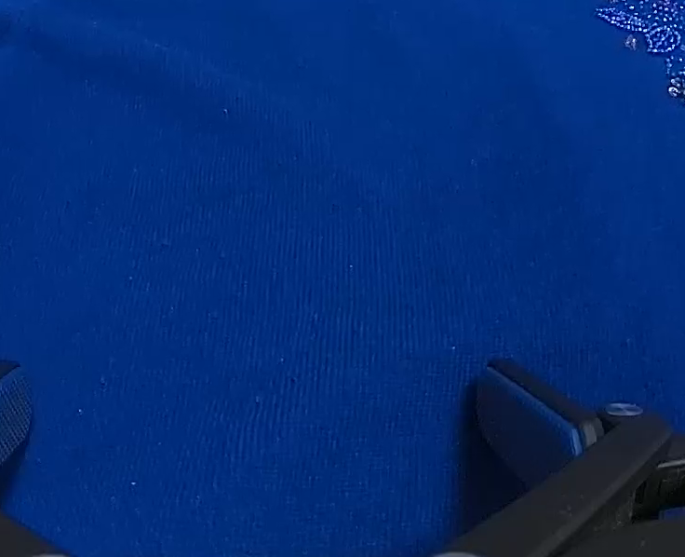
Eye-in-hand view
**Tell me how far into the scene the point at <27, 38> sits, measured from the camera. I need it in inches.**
Its depth is about 8.6 in.

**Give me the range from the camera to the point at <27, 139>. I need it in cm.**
Somewhere near 19.6 cm.

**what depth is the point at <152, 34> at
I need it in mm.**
The depth is 223 mm.

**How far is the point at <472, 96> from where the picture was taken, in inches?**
8.2 in from the camera.

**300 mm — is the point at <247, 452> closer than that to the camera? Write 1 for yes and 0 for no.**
1

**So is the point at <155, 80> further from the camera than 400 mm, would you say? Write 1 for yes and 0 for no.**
0

